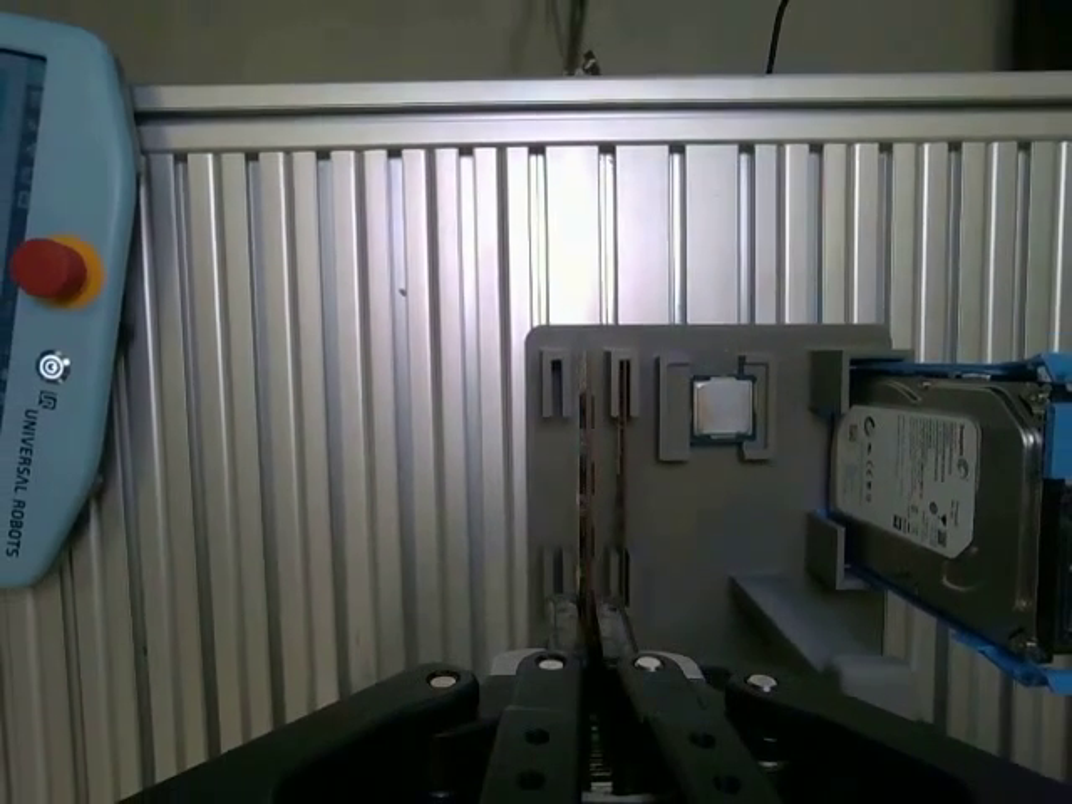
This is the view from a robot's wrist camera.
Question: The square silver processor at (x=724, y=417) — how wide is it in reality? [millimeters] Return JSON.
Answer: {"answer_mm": 32}

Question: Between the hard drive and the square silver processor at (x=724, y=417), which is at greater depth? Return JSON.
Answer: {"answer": "square silver processor"}

